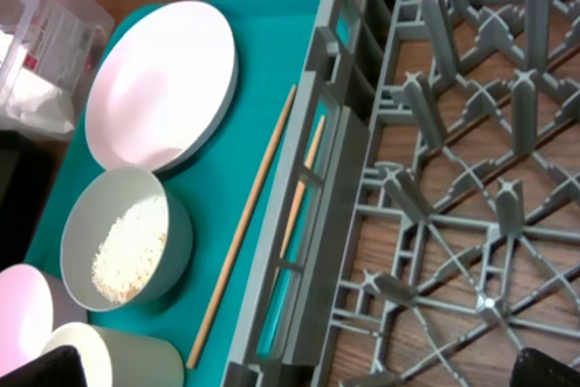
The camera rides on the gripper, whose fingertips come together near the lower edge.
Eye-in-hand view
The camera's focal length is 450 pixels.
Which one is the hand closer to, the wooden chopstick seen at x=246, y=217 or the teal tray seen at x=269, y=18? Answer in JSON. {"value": "wooden chopstick"}
